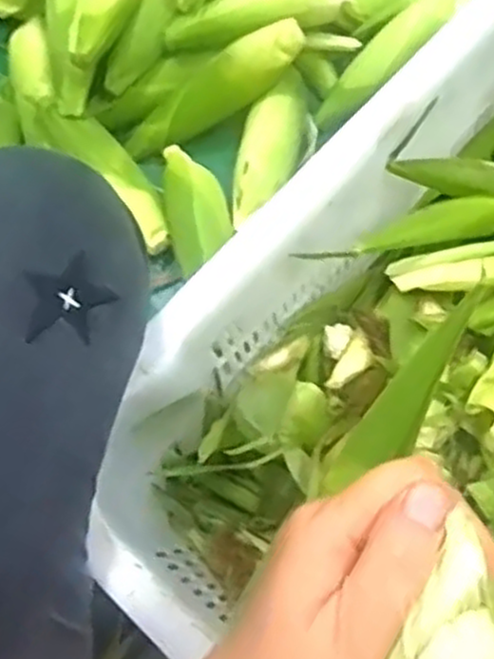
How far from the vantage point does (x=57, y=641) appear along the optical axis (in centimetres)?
41.0

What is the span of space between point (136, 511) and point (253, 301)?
157mm

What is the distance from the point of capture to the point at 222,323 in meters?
0.521

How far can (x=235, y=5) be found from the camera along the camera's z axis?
2.775ft

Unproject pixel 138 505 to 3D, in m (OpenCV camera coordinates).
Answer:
(-0.070, 0.115, 0.534)

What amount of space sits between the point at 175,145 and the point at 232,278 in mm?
452

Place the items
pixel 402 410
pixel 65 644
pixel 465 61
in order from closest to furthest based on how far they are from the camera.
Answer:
pixel 65 644
pixel 402 410
pixel 465 61

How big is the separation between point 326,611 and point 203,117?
0.727m

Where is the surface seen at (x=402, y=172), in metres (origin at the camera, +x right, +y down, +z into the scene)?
(0.121, -0.122, 0.577)

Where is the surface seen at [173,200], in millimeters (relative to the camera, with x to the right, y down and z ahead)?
(-82, -146, 857)

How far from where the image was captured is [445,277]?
1.921 ft

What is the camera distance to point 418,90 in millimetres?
531

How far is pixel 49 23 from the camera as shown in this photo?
0.891m

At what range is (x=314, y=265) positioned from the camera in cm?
59.7

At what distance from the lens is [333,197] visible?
1.721ft

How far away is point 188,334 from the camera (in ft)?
1.625

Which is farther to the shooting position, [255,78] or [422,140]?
[255,78]

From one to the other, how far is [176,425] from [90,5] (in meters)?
0.523

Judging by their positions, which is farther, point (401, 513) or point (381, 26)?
point (381, 26)

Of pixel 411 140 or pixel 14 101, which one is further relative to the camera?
pixel 14 101

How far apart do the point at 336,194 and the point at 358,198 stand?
0.142ft

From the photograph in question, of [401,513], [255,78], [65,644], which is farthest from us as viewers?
[255,78]

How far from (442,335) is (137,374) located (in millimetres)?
192
